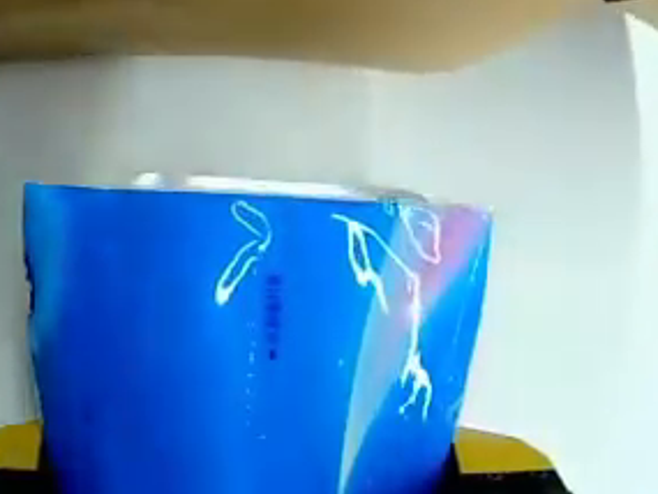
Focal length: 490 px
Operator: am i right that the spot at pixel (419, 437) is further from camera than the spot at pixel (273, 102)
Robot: Nope.
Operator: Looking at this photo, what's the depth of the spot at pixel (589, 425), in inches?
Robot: It's about 8.5 in away.
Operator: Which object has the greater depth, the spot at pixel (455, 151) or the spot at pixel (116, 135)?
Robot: The farther one is the spot at pixel (455, 151).
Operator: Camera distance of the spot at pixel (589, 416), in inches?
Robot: Roughly 8.5 in from the viewpoint.
